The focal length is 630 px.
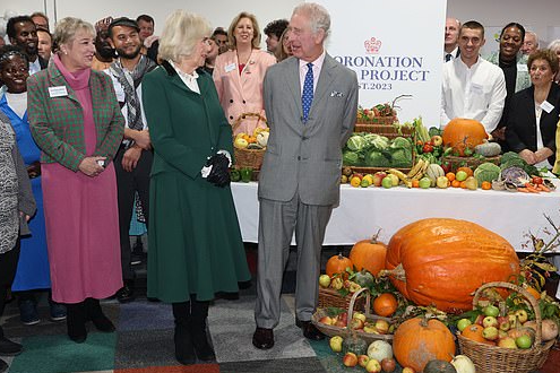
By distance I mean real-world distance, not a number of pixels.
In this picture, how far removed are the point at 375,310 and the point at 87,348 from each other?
1.54 m

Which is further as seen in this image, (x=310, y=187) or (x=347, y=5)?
(x=347, y=5)

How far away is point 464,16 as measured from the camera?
10.4 metres

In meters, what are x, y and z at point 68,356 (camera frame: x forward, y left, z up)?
(3.15, 1.08, -0.87)

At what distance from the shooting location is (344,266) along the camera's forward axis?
3679 millimetres

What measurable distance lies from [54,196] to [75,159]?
0.83 feet

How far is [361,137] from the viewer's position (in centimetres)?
378

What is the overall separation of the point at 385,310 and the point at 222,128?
130 centimetres

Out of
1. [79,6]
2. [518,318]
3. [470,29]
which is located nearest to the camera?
[518,318]

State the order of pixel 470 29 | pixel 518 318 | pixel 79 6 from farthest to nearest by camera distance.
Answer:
1. pixel 79 6
2. pixel 470 29
3. pixel 518 318

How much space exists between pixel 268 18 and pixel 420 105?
6229mm

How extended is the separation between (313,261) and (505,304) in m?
0.94

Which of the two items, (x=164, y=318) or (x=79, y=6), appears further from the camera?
(x=79, y=6)

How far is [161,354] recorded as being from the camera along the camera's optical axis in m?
3.19

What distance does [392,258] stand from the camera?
11.3 feet

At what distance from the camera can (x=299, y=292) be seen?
3367 millimetres

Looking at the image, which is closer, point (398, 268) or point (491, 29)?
point (398, 268)

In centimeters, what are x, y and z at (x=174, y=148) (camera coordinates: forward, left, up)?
(280, 47, 17)

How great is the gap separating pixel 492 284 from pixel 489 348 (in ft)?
0.97

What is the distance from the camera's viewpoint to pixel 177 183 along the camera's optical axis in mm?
2900

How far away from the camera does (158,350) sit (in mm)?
3231

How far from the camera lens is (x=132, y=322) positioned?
361cm

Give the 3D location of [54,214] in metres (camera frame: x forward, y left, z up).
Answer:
(3.13, 1.14, -0.14)
